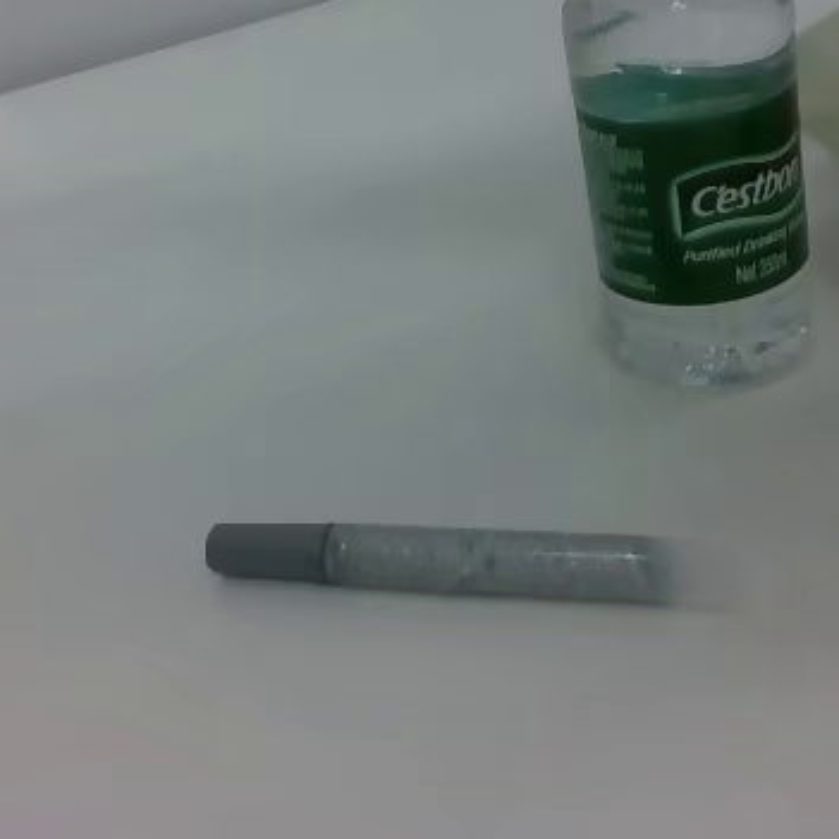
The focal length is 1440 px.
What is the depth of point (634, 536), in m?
0.35
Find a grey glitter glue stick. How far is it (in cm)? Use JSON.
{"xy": [452, 562], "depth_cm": 35.7}
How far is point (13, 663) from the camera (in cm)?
35.9
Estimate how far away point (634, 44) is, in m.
0.37
